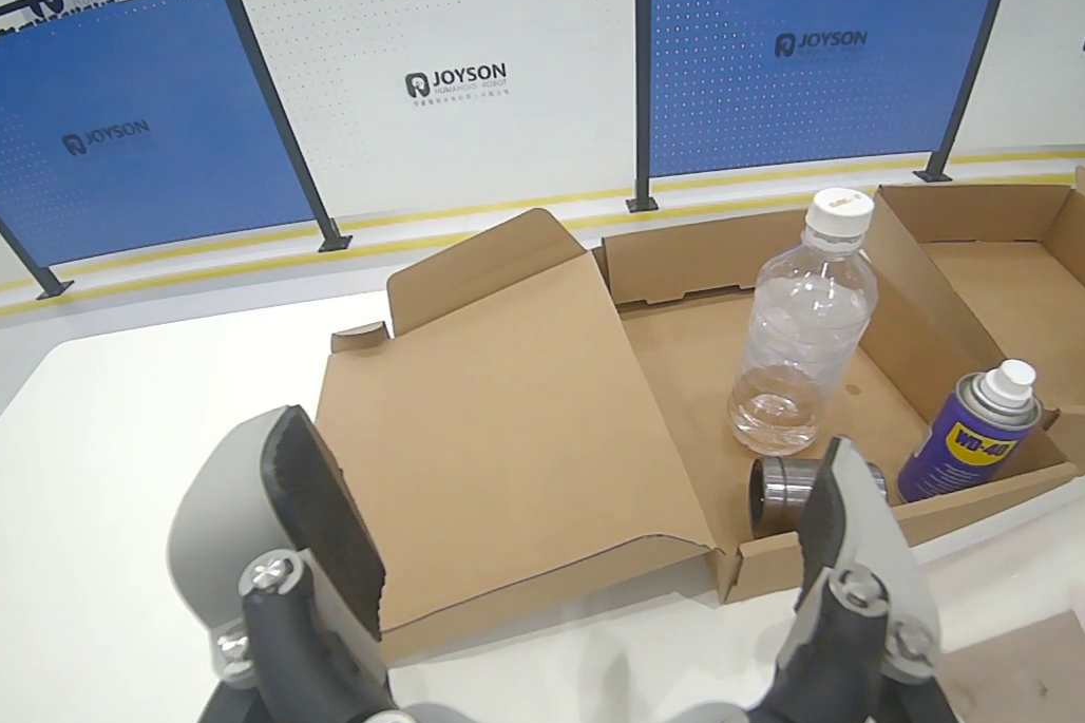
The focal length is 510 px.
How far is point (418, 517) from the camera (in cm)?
32.6
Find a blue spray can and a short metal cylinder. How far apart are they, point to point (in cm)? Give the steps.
Blue spray can: pixel (990, 408), depth ≈ 26.3 cm
Short metal cylinder: pixel (779, 482), depth ≈ 29.7 cm
Offset across the image ≈ 11.1 cm
Depth offset = 29.7 − 26.3 = 3.4 cm
Total distance = √(offset across the image² + depth offset²) = √(11.1² + 3.4²) = 11.6 cm
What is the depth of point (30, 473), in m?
0.422
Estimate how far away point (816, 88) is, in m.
2.035
